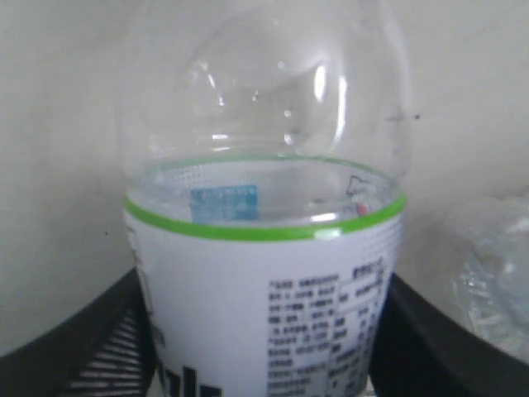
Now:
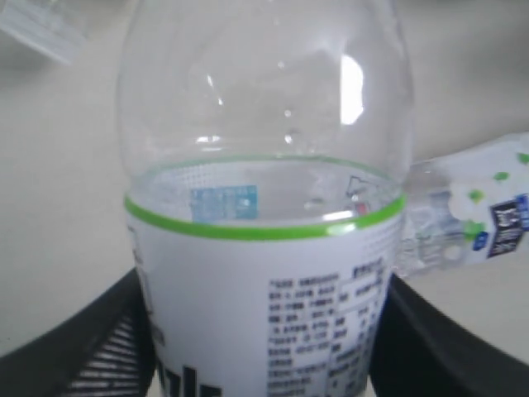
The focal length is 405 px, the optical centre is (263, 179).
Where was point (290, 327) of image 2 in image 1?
moved
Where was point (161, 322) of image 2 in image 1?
on the gripper
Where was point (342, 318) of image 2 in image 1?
moved
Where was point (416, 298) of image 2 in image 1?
on the gripper
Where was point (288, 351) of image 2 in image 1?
moved
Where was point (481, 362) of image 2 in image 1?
on the gripper
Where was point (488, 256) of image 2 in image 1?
out of view
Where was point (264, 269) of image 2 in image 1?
moved
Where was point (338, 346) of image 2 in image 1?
moved
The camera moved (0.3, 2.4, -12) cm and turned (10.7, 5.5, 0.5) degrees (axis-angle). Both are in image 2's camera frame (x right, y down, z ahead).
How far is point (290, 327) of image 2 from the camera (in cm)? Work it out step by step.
Same point in image 1: it moved, so can't triangulate
Depth ≈ 7.2 cm
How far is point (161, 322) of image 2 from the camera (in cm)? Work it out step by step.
Same point in image 1: it moves with the camera, so can't triangulate
Depth ≈ 8.4 cm
